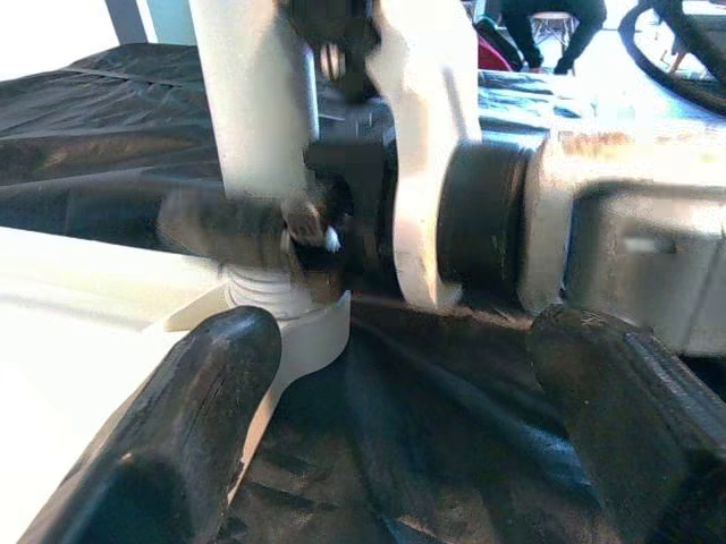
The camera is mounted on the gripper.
Between point (431, 341) and point (17, 162), which is nearer the lens? point (431, 341)
Can you see whether point (707, 253) or point (292, 400) is farther from the camera? point (292, 400)
Less than 0.06 meters between the lens and point (303, 200)? (Y/N) N
